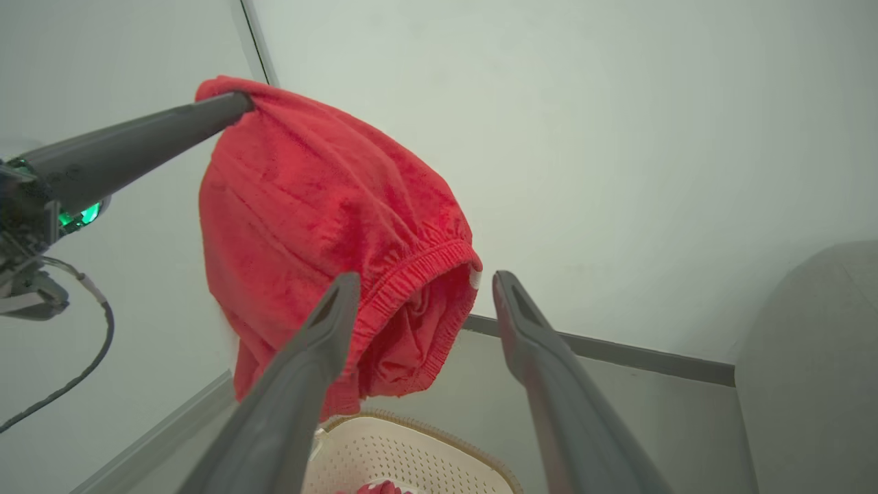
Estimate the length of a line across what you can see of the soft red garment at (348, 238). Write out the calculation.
Physical span ~ 13.7 cm
Endpoints: (205, 254), (467, 226)
Apparent span = sqrt((467 - 205)**2 + (254 - 226)**2) = 263 px
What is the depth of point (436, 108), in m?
0.586
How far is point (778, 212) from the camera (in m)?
0.429
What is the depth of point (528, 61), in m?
0.482
